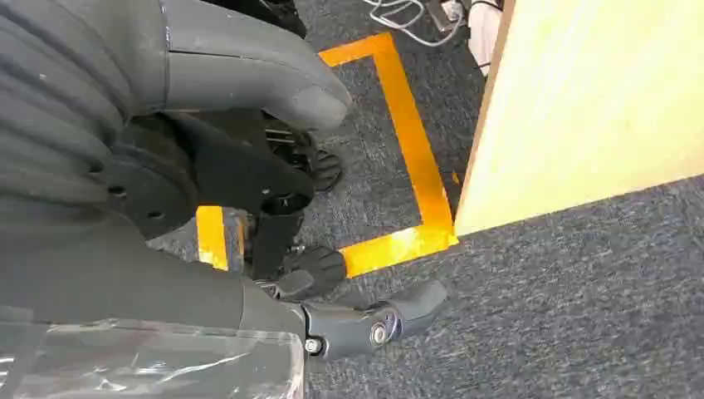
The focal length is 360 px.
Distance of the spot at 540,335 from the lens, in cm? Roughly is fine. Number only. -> 61
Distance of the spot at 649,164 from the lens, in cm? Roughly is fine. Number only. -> 57
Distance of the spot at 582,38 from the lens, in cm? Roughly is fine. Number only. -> 28
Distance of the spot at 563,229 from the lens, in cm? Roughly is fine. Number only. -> 68
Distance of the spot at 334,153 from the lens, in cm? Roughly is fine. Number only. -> 83
